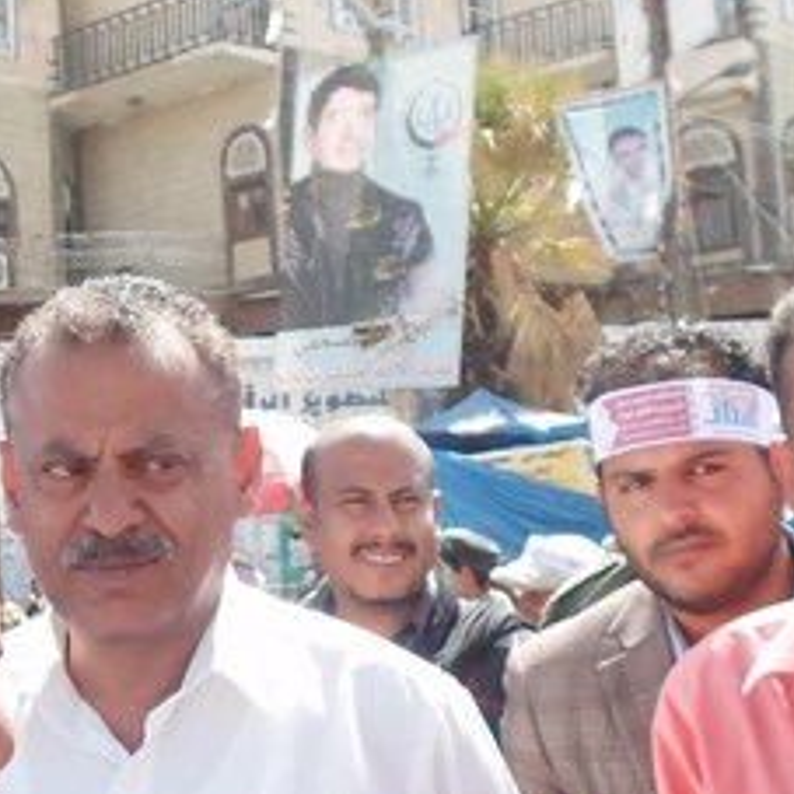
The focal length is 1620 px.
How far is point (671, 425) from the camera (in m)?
1.441
